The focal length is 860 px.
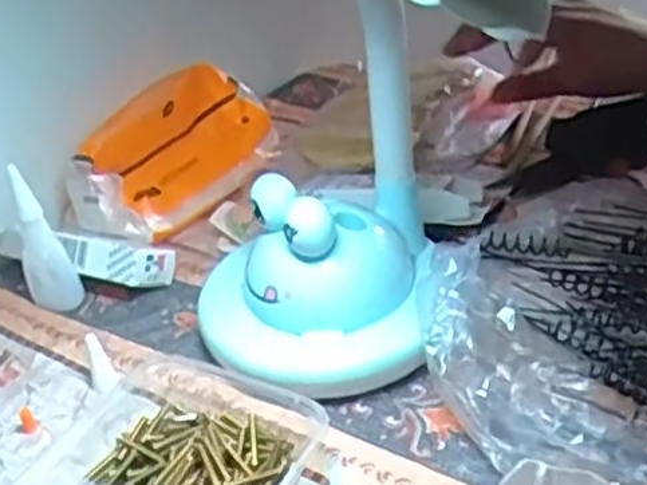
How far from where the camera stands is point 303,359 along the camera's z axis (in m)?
0.456

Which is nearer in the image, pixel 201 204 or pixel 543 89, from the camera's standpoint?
pixel 201 204

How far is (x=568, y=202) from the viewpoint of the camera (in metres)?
0.569

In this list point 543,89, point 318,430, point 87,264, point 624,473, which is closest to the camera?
point 624,473

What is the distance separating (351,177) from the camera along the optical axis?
60.1cm

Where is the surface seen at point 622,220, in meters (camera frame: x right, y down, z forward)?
(0.186, -0.014, 0.538)

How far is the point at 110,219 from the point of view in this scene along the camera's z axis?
0.591 meters

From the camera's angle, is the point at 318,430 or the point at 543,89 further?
the point at 543,89

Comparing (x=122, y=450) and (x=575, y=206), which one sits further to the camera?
(x=575, y=206)

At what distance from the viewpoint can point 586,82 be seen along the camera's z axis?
679mm

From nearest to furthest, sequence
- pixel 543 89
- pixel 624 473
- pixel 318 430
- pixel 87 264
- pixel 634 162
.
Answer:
pixel 624 473
pixel 318 430
pixel 87 264
pixel 634 162
pixel 543 89

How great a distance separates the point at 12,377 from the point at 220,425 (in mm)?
150

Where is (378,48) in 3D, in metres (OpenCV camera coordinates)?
(0.028, -0.097, 0.433)

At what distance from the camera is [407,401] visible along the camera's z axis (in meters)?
0.449

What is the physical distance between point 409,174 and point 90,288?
222 mm

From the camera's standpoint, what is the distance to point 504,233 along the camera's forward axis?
1.709 feet

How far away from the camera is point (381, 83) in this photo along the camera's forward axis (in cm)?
44.9

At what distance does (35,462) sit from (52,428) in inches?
1.03

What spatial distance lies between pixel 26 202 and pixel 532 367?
1.014 ft

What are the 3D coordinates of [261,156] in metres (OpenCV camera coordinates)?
(-0.048, -0.068, 0.675)

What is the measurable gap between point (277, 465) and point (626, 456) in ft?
0.523

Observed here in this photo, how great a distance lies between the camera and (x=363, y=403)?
0.448 metres

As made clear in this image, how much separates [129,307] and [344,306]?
6.43 inches
